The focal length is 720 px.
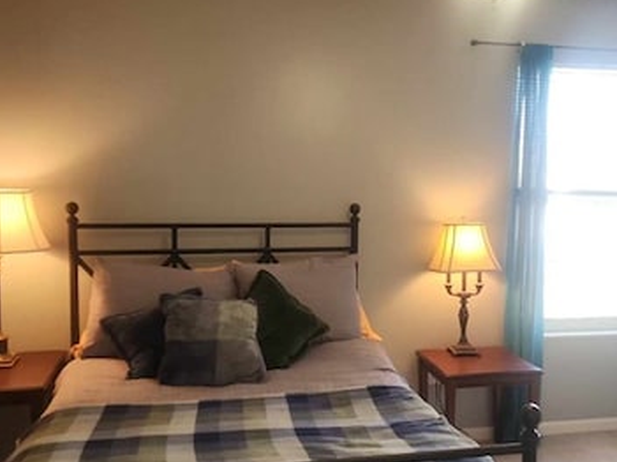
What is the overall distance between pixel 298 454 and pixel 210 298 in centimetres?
126

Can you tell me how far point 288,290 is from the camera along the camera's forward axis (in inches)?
133

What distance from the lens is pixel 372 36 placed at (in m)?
3.79

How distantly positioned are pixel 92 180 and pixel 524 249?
7.47 ft

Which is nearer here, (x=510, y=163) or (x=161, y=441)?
(x=161, y=441)

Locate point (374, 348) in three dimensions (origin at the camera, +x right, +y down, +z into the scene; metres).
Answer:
(0.30, 0.53, 3.23)

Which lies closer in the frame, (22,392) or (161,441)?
(161,441)

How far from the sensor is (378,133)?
383 cm

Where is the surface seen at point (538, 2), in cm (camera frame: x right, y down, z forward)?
(127, -126, 392)

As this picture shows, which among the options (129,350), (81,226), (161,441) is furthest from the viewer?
(81,226)

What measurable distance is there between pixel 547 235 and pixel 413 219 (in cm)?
80

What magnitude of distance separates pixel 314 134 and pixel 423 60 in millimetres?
718

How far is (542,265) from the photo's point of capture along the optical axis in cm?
392

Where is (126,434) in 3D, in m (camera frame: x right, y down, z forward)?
(-0.55, 0.62, 2.23)

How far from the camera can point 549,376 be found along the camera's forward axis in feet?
13.3

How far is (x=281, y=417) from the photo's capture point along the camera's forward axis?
240cm

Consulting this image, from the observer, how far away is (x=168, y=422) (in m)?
2.36

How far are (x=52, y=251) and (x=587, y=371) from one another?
9.79ft

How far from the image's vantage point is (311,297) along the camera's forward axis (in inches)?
133

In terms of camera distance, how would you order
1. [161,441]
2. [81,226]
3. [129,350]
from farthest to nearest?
[81,226]
[129,350]
[161,441]

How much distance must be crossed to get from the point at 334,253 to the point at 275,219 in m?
0.35

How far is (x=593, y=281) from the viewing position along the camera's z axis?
4107 millimetres
